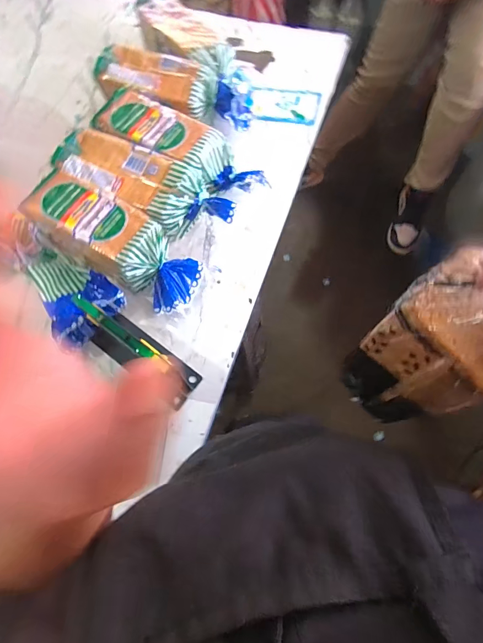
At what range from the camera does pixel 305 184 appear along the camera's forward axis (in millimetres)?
1538

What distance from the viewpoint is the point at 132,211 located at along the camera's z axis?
651mm

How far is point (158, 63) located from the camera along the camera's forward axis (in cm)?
79.6

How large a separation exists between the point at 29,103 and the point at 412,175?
1151 mm

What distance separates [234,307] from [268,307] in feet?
2.518

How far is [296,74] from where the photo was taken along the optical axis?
92.9cm

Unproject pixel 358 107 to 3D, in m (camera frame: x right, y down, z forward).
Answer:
(0.468, -0.855, 1.440)

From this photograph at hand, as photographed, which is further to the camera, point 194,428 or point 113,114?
point 113,114

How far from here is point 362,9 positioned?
1767 mm

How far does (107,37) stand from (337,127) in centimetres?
93.1

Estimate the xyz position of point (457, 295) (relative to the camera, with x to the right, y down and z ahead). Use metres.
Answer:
(0.182, -0.022, 0.304)

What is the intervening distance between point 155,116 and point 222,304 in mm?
420

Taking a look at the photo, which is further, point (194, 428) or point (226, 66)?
point (226, 66)

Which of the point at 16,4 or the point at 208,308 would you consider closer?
the point at 208,308

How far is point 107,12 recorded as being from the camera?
3.516 ft

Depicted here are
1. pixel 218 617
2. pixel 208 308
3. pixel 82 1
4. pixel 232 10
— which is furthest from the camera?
pixel 232 10

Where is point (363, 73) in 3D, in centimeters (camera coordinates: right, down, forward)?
(45.6, -93.2, 135.3)

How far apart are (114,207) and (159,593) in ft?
2.029

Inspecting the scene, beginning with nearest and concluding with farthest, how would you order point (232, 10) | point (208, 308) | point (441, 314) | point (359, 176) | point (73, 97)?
point (441, 314) < point (208, 308) < point (73, 97) < point (359, 176) < point (232, 10)

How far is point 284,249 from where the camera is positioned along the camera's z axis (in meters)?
1.486

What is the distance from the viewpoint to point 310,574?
0.599ft

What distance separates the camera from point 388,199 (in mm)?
1512

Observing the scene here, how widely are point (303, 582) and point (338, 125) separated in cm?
168.9
